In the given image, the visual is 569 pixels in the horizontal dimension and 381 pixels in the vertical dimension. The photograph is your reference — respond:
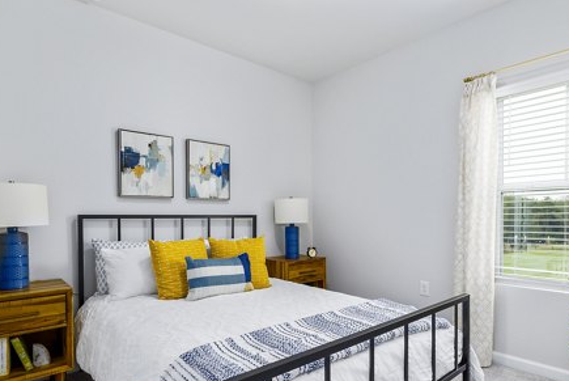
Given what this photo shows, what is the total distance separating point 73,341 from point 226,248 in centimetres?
122

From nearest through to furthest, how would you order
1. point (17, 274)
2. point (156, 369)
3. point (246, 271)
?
point (156, 369) → point (17, 274) → point (246, 271)

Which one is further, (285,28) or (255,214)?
(255,214)

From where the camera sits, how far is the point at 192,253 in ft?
9.00

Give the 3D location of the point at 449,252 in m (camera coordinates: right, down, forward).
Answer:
(1.42, 0.53, 3.08)

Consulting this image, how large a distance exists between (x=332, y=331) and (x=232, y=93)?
8.83 ft

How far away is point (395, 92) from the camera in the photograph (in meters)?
3.55

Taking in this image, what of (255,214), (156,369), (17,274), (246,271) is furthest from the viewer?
(255,214)

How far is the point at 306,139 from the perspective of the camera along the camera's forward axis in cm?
438

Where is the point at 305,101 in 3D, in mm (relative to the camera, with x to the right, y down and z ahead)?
(250, -1040, 4400)

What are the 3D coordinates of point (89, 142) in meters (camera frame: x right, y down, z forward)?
(-1.48, -0.36, 2.83)

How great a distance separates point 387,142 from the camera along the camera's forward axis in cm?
359

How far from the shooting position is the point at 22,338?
239 centimetres

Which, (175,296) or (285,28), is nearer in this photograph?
(175,296)

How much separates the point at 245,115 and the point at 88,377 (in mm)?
2660

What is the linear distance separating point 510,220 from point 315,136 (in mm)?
2263

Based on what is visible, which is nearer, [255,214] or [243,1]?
[243,1]

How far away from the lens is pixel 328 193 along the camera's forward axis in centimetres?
417

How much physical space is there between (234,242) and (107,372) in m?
1.35

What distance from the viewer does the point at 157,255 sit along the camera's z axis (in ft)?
8.41

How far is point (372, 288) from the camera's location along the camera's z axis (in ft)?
12.0

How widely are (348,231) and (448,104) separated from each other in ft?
5.16

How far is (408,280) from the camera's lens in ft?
11.0
